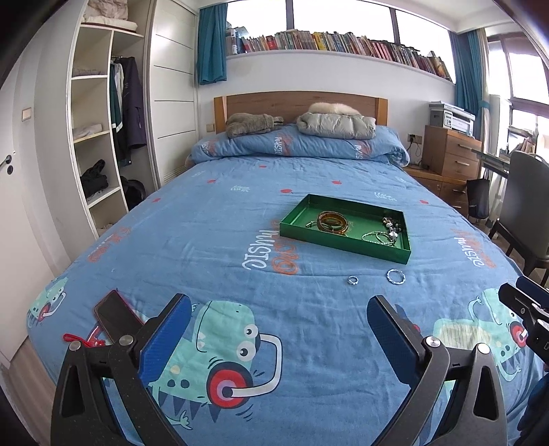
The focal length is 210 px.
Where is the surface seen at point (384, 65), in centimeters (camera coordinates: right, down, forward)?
(95.9, -153.0, 128.4)

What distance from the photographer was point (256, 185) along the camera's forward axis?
830 millimetres

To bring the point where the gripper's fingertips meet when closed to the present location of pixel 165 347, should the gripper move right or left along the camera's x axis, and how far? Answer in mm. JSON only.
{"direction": "left", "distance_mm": 50}

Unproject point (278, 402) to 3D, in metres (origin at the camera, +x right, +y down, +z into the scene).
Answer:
(-0.001, 0.206, 0.196)

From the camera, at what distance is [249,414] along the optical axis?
18.2 cm

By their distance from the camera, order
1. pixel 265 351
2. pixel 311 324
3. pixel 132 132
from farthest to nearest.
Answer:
pixel 132 132
pixel 311 324
pixel 265 351

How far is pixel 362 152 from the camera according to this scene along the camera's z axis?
1275 mm

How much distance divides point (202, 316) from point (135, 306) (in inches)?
5.90

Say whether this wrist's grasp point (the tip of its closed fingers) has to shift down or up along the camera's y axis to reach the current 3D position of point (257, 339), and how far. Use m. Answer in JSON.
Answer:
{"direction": "down", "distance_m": 0.117}

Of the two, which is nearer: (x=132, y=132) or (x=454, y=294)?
(x=454, y=294)

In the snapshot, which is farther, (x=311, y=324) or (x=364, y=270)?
(x=364, y=270)

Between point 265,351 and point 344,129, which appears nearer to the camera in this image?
point 265,351

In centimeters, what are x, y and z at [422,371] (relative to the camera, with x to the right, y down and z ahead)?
(5.2, 5.0, 5.1)

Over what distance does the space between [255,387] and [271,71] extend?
81.34 inches

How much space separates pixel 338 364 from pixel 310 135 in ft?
4.475

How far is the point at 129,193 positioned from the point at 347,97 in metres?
1.910

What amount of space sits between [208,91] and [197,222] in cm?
173.8

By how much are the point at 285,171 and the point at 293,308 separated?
2.739ft

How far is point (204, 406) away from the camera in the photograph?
185 mm

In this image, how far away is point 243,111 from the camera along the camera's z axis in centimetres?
164.9

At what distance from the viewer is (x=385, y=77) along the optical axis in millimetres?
1345

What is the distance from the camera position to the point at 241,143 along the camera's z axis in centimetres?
133.9

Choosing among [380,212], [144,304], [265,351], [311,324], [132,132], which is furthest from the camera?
[132,132]

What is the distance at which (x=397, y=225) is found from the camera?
20.47 inches

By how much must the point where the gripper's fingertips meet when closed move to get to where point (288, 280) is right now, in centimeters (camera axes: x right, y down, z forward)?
(1.6, 4.9, 24.3)

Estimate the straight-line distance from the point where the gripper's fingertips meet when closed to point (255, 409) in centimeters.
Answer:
18.9

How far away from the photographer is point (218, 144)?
1345 millimetres
